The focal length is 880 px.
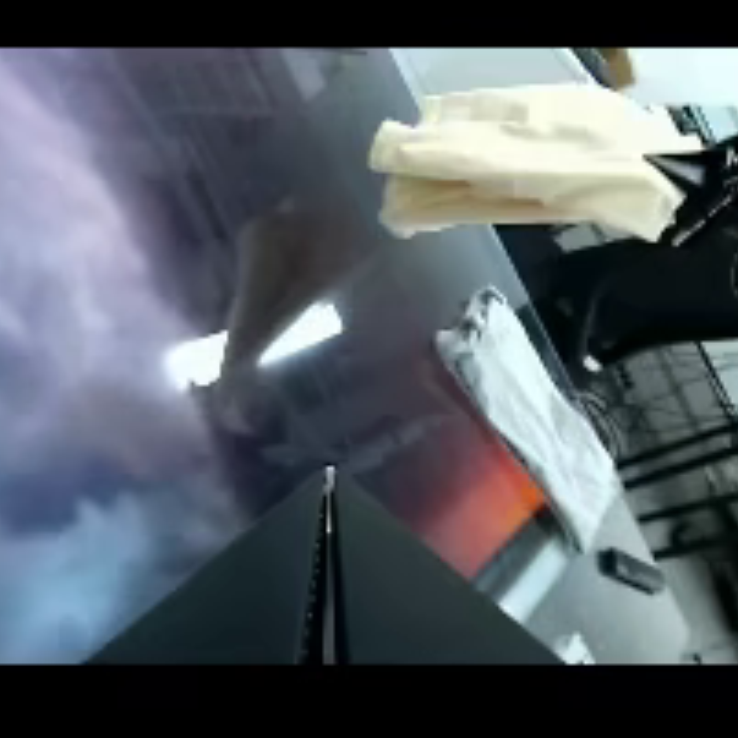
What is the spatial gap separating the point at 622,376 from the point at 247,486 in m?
3.297

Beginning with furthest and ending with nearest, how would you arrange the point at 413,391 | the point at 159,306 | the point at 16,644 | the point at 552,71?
the point at 552,71, the point at 413,391, the point at 159,306, the point at 16,644

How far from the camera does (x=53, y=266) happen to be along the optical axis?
0.629 meters

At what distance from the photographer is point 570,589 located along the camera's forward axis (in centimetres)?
108.6

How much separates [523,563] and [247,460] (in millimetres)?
433

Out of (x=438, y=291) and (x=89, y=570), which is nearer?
(x=89, y=570)

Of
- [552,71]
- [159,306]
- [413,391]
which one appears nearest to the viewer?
[159,306]

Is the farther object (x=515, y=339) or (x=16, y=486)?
(x=515, y=339)

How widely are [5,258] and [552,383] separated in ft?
2.665

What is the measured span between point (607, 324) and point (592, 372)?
0.115 metres

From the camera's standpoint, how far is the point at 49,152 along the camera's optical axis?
2.189ft

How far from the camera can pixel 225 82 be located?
89.2cm

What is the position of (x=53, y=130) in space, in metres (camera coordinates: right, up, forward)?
(-0.247, 0.187, 0.680)

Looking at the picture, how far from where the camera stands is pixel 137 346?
66.5 cm

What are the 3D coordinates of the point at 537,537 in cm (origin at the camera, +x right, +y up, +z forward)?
(20.2, -20.3, 106.8)

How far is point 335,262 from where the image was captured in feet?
3.067

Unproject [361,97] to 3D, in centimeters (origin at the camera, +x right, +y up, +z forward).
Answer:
(-1.0, 34.9, 113.2)

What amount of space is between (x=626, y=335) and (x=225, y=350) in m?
1.512

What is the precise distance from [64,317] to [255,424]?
19.2 centimetres

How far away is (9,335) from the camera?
22.70 inches

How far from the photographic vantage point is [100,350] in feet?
2.086

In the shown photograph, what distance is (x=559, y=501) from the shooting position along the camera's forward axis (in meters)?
1.093

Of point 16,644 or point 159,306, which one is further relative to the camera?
point 159,306
